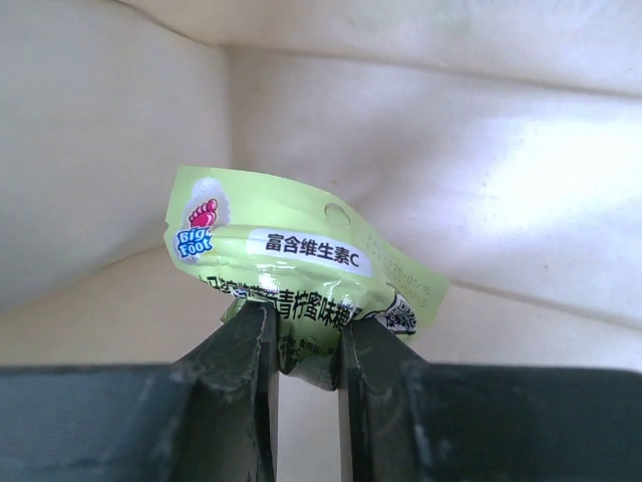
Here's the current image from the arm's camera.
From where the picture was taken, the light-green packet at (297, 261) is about 10.0 cm away.
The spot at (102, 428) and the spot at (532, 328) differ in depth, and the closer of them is the spot at (102, 428).
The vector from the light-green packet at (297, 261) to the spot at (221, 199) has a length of 2.9 cm.
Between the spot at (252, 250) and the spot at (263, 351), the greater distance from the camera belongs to the spot at (252, 250).
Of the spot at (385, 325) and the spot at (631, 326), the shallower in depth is the spot at (385, 325).
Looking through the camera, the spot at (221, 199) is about 11.3 cm away.
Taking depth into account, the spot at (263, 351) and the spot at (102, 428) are 4.9 cm apart.
